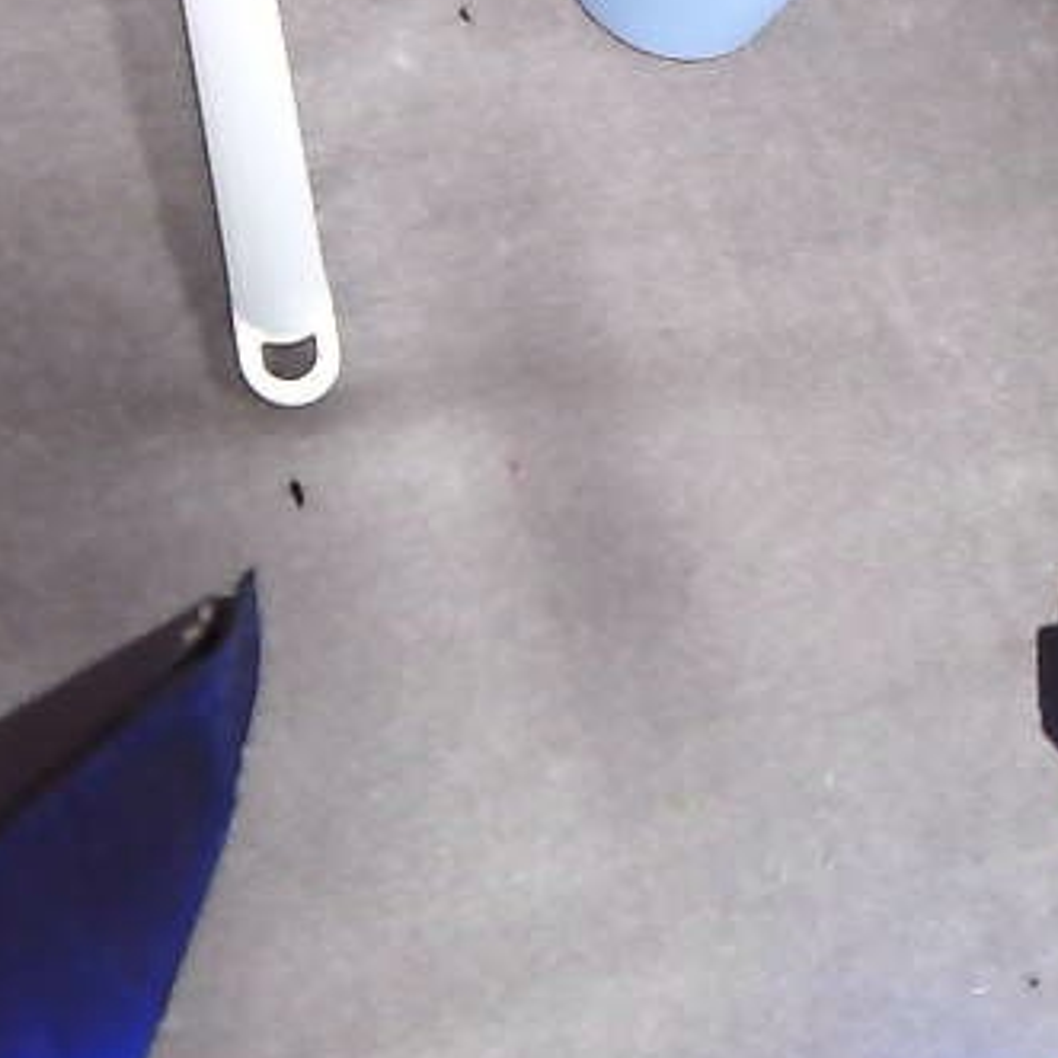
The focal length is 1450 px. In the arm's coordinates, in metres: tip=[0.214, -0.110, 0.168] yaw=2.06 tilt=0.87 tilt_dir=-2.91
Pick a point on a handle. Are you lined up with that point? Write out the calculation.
Handle: pixel (282, 302)
Going straight down, the gripper lands at: (407, 893)
Error right in the image ≈ -0.035 m
Error up in the image ≈ 0.107 m
Image right, in the arm's axes = (cos(yaw), sin(yaw)) = (cos(2.06), sin(2.06)) = (-0.470, 0.883)
Image up, in the arm's axes = (-sin(yaw), cos(yaw)) = (-0.883, -0.470)
Move = error right × image right + error up × image up = -0.035 × (-0.470, 0.883) + 0.107 × (-0.883, -0.470) = (-0.078, -0.081) m
New position = tip + move = (0.214, -0.110) + (-0.078, -0.081) = (0.136, -0.191) m
Distance to move = √((-0.078)² + (-0.081)²) = 0.112 m
Lined up (within 0.02 m)? 0.112 ≥ 0.02, so no
